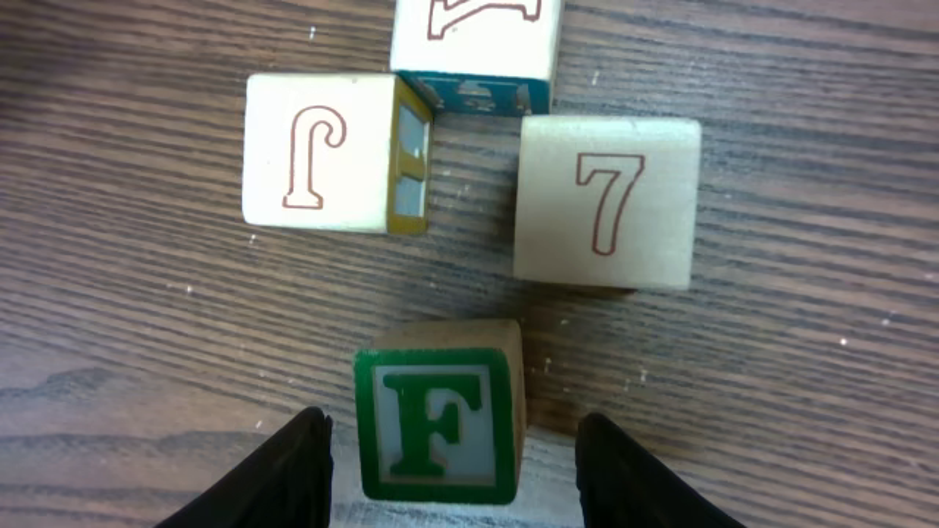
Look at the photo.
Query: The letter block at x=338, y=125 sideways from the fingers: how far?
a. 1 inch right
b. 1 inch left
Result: b.
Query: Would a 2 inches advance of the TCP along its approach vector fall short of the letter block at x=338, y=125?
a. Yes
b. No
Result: b.
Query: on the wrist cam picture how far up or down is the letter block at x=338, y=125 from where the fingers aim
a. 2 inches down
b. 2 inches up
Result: b.
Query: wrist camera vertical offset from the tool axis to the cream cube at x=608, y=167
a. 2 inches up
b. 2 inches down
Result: a.
